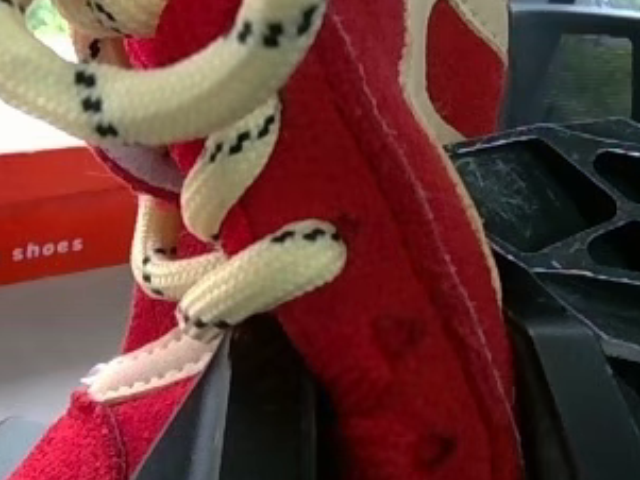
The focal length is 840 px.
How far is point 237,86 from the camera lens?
0.06m

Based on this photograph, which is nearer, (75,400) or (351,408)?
(351,408)

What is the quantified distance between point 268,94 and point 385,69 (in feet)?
0.04

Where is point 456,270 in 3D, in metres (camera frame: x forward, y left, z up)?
(0.070, -0.011, -0.003)

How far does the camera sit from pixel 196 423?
70 mm

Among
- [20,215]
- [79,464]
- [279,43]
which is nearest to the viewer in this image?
[279,43]

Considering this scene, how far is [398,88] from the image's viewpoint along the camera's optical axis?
7.5 cm

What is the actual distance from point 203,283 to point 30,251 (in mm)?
405

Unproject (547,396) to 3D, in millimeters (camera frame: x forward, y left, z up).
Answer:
(68, -18, -13)

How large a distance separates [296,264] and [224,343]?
0.01m

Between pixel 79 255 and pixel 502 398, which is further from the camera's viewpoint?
pixel 79 255

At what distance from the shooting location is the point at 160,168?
0.277ft

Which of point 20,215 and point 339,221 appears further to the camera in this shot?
point 20,215

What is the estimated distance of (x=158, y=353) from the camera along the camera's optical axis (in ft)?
0.30

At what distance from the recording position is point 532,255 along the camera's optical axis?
0.300 ft

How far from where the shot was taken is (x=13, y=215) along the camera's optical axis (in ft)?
1.44

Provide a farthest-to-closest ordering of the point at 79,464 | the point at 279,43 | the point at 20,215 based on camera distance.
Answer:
the point at 20,215 > the point at 79,464 > the point at 279,43

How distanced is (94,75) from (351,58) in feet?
0.07

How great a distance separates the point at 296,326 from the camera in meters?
0.07

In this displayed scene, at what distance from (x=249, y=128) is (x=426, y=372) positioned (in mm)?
25

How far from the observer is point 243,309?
7.4 centimetres

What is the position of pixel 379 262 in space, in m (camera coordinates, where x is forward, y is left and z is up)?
(0.071, -0.005, -0.002)

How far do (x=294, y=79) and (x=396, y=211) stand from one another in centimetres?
1.4
